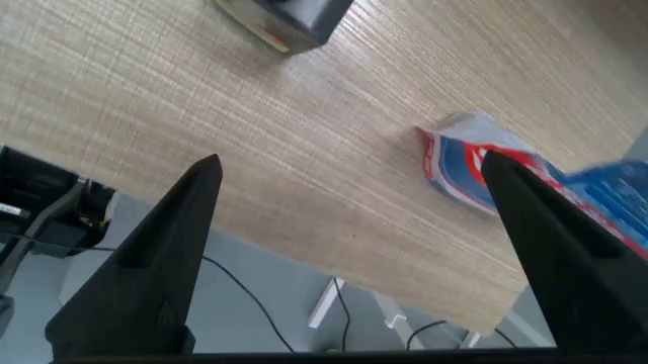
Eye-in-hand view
what depth is point (146, 290) at approximately 7.2 cm
Estimate, in the real 3D scene, the distance from point (174, 323) to point (476, 109). approximately 24.6 cm
Estimate the distance that separates point (571, 267) and point (177, 172). approximately 20.2 cm
From the viewpoint of this shot, is point (571, 267) under 4 cm away? no
Of point (177, 172) and point (620, 277), which has the smaller depth? point (620, 277)
